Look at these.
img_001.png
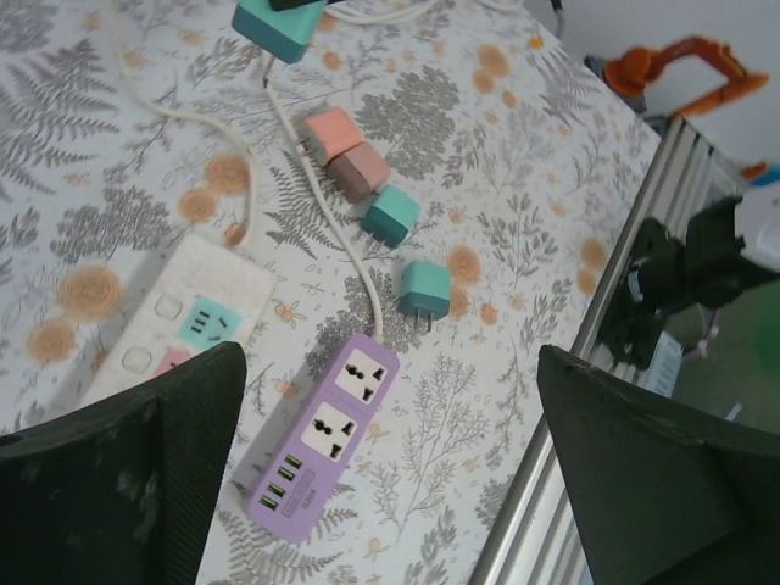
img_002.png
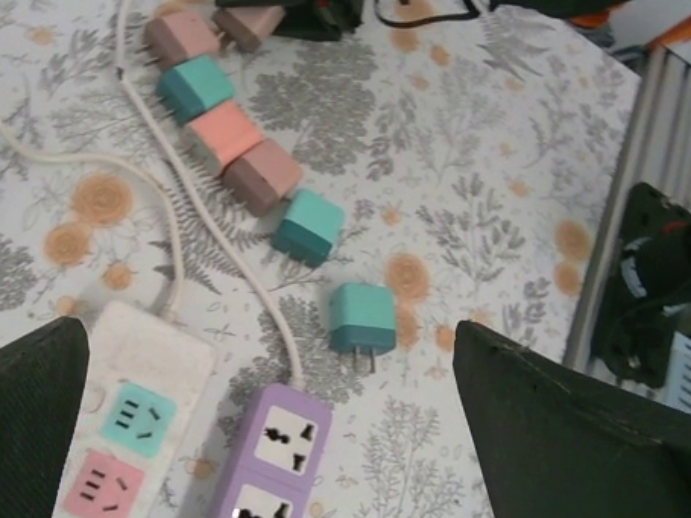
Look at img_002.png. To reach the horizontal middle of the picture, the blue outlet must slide right.
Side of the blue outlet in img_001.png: left.
